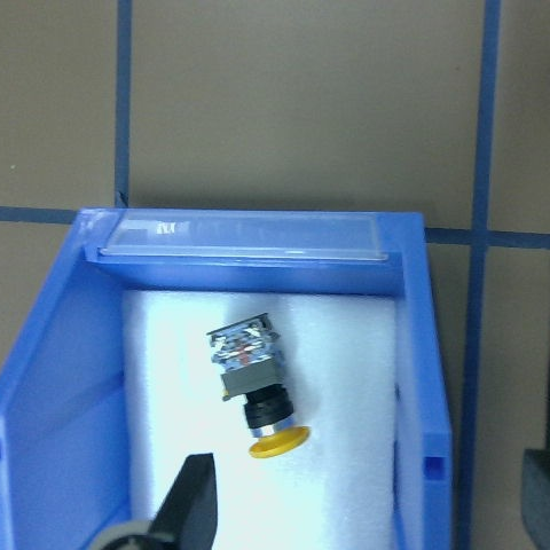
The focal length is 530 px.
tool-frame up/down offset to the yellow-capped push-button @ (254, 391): Down by 1 inch
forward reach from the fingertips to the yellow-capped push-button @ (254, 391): 6 inches
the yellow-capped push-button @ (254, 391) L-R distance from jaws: Left by 2 inches
